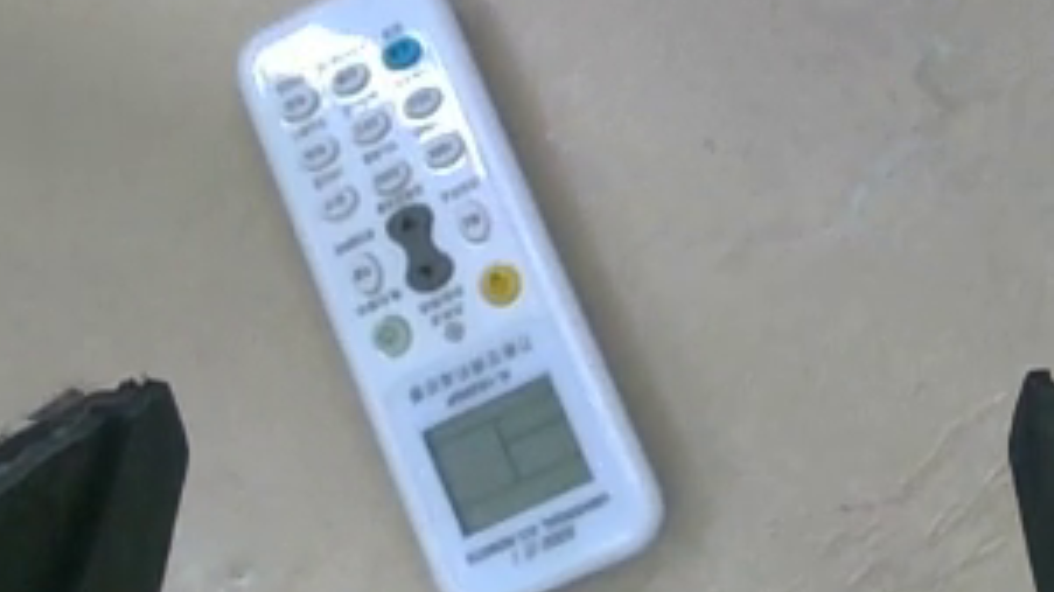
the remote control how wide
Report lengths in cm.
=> Approximately 4.7 centimetres.
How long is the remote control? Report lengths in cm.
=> About 12.9 centimetres.
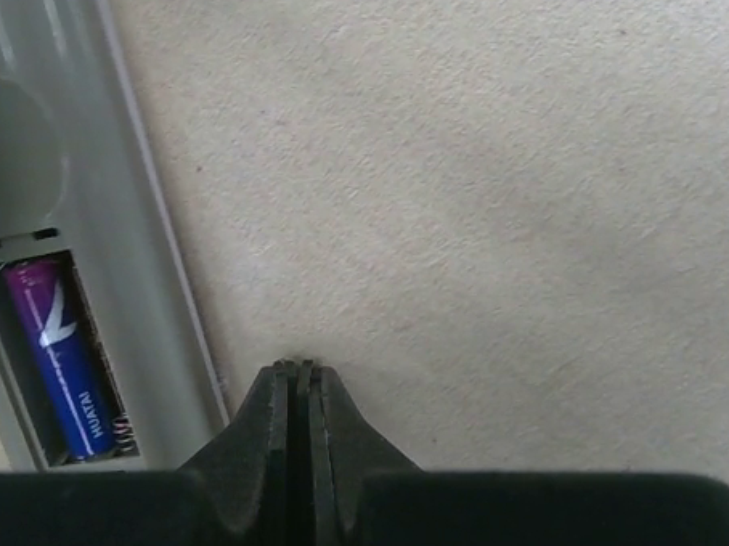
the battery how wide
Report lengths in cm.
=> Approximately 1.1 centimetres.
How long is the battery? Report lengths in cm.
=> About 4.3 centimetres.
